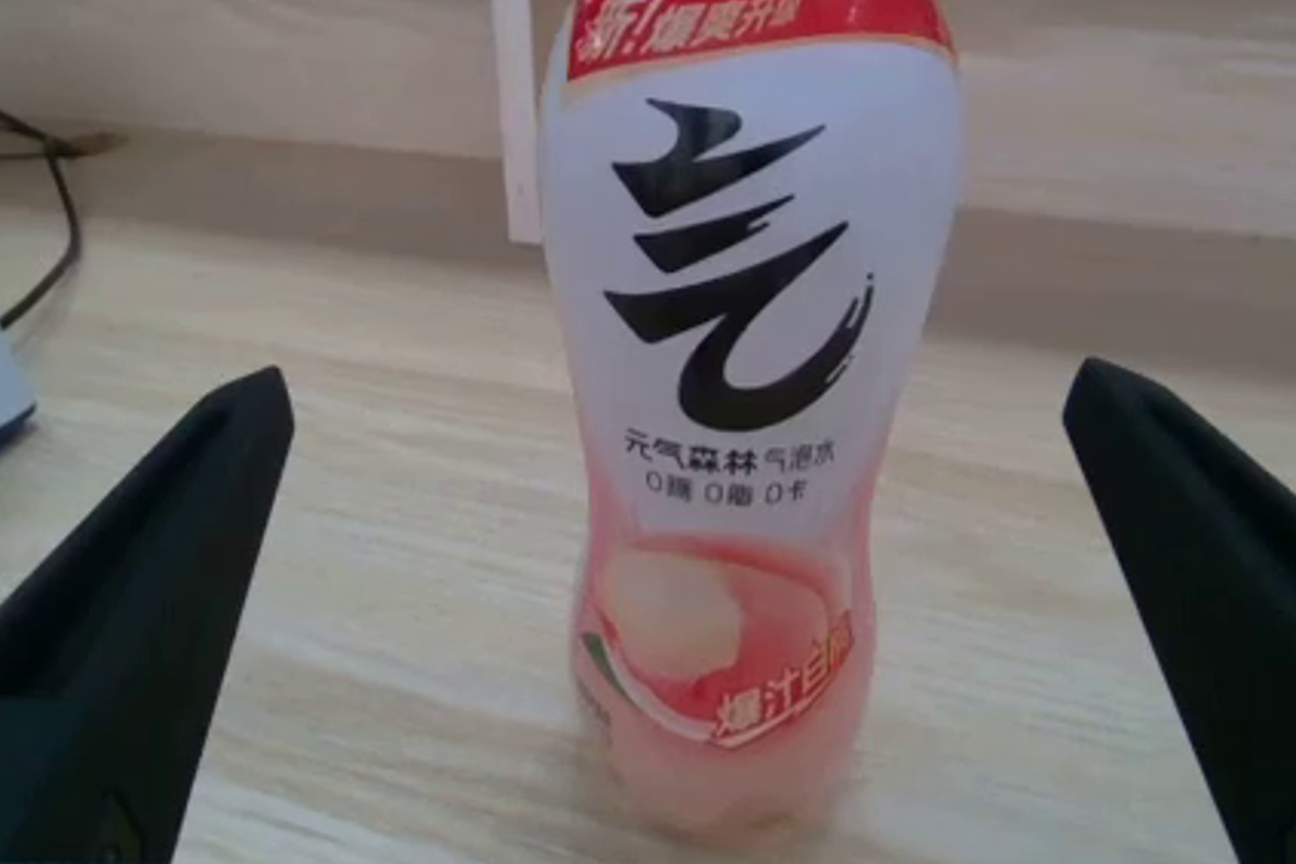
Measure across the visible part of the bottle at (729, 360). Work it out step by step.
Real size: about 5.4 cm
Endpoints: (568, 360), (911, 360)
Size in pixels = 911 - 568 = 343 px
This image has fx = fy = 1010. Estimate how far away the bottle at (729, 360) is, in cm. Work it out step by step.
Distance from the camera = focal length * real size / size in pixels = 1010 * 5.4 / 343 = 15.9 cm
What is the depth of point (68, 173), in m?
0.60
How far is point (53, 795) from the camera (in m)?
0.07
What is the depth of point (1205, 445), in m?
0.10
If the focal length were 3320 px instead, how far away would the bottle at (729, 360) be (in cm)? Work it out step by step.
Distance from the camera = focal length * real size / size in pixels = 3320 * 5.4 / 343 = 52.3 cm
